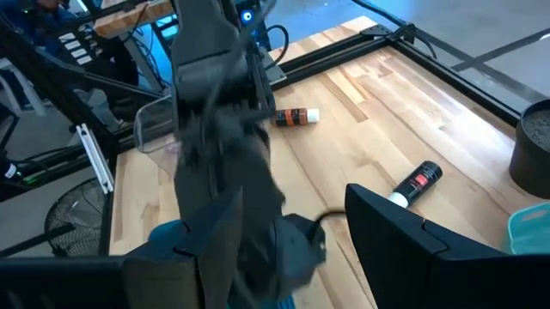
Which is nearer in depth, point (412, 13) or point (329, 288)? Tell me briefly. Point (329, 288) is in front.
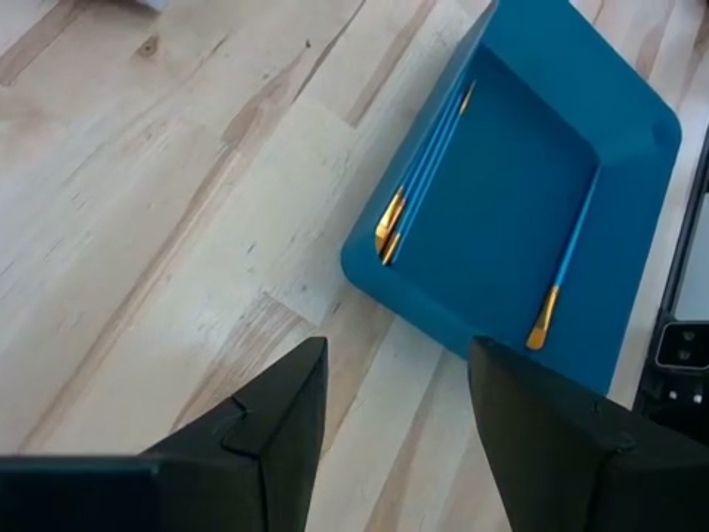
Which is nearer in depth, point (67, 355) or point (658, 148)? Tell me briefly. Point (67, 355) is in front.
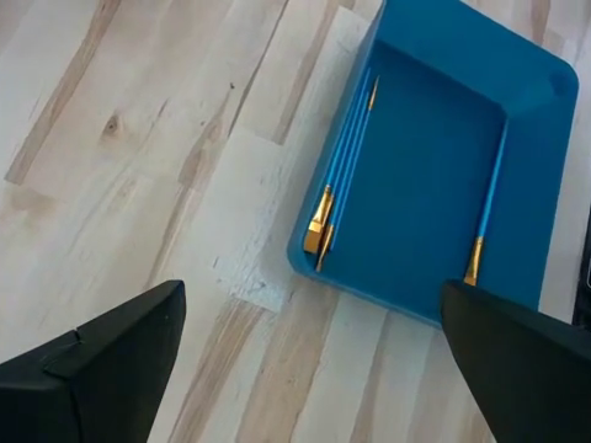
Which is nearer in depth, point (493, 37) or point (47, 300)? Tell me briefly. Point (47, 300) is in front.
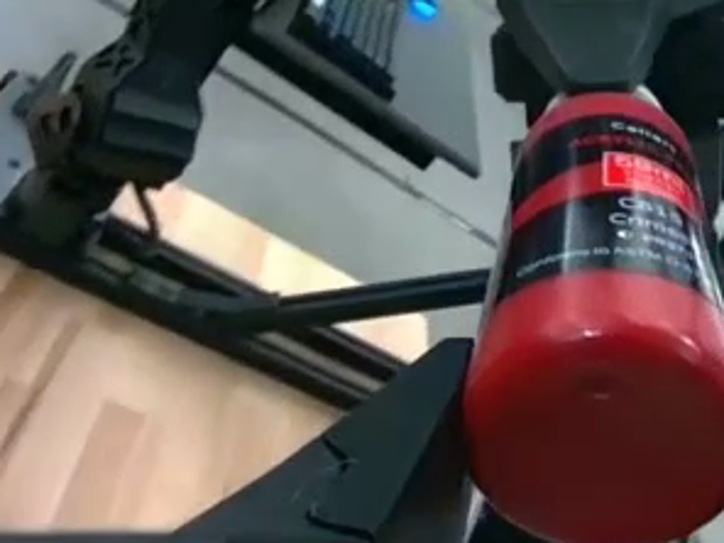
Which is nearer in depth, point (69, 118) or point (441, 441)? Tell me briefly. Point (441, 441) is in front.
